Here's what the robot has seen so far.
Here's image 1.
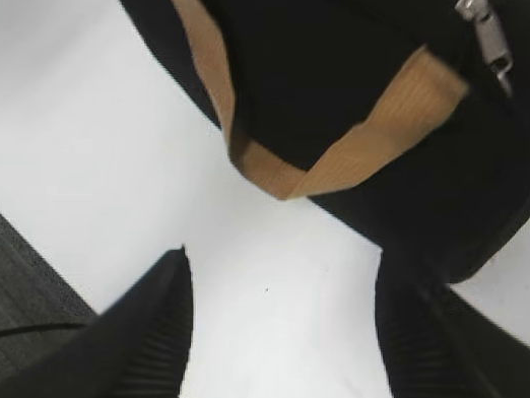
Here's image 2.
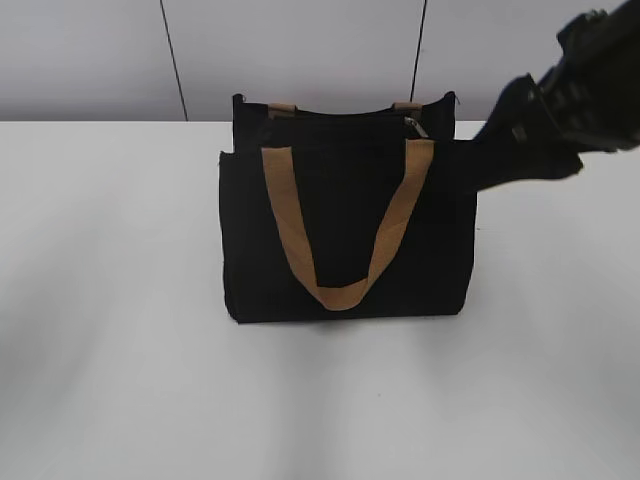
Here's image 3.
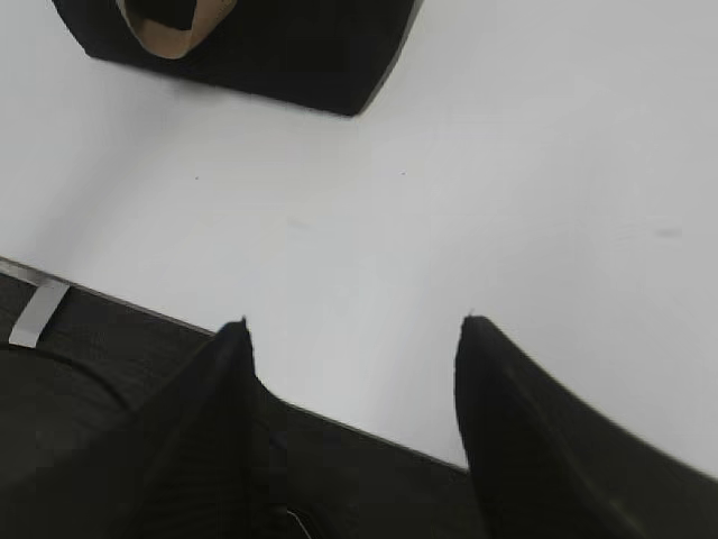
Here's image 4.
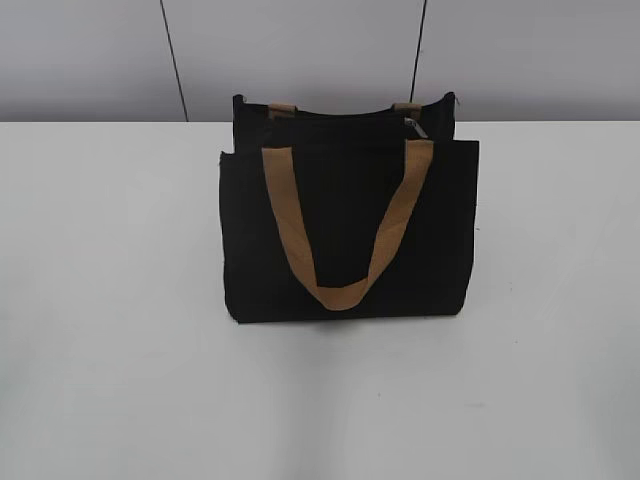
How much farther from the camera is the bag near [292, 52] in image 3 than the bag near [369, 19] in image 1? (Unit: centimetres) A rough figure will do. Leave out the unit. 18
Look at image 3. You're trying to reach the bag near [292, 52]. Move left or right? left
